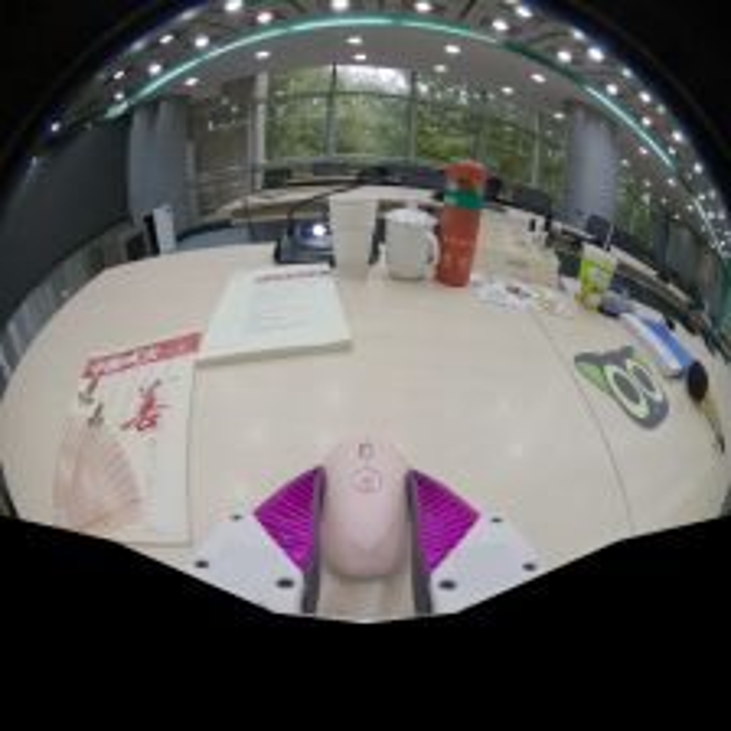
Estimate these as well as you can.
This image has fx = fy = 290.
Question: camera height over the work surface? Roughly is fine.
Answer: About 197mm.

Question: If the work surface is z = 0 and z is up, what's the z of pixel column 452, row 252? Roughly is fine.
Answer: About 60mm.

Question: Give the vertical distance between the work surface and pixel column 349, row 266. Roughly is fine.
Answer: About 20mm.

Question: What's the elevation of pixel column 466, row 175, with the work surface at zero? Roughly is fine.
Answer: About 195mm.

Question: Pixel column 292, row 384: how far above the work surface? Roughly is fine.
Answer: About 0mm.

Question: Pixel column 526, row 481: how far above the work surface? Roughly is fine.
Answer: About 0mm.

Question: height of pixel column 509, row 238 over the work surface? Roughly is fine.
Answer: About 72mm.

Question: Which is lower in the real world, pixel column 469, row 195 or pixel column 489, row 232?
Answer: Pixel column 489, row 232.

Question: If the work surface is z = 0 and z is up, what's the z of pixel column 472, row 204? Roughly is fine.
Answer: About 149mm.

